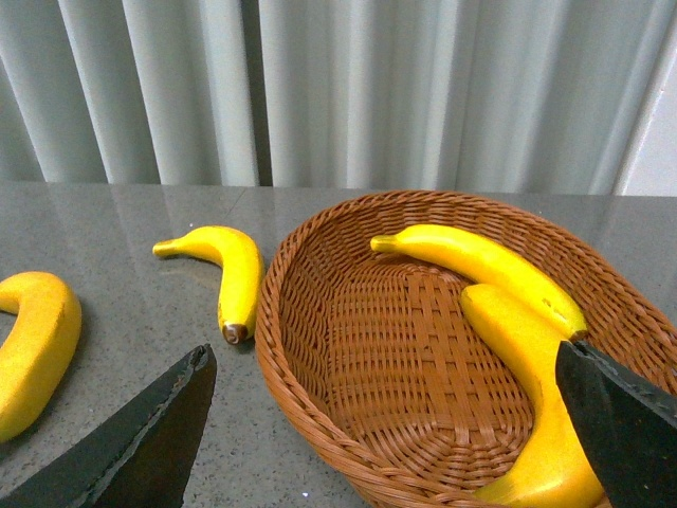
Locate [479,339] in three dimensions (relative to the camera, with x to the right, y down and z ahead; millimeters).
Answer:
(108, 61, 323)

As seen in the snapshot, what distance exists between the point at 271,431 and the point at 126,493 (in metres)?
0.217

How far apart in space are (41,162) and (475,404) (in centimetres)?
70.5

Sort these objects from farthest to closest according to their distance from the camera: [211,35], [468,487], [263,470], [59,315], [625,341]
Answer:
[211,35], [59,315], [625,341], [263,470], [468,487]

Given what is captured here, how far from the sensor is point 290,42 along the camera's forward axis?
1.830ft

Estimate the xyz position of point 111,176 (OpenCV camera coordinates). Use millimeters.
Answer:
(-353, -129, 649)

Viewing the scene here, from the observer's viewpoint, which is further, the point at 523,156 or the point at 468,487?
the point at 523,156

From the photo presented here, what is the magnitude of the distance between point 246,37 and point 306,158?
184mm

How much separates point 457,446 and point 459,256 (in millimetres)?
177

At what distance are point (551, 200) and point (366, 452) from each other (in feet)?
1.787

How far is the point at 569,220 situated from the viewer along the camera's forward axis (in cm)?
54.2

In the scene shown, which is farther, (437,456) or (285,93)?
(285,93)

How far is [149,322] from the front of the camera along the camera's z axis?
36.0 centimetres

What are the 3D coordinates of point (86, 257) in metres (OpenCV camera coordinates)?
(-0.275, -0.002, 0.454)

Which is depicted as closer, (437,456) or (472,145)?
(437,456)

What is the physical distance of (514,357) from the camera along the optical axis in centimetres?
27.1

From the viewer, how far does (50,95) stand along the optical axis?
60.7cm

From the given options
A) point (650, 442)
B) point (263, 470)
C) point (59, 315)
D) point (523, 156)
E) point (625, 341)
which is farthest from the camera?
point (523, 156)

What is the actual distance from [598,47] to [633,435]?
646 mm

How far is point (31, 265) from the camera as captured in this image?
441mm

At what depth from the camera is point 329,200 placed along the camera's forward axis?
0.595 m

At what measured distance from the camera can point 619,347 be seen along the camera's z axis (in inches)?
10.92

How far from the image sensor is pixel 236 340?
317 mm
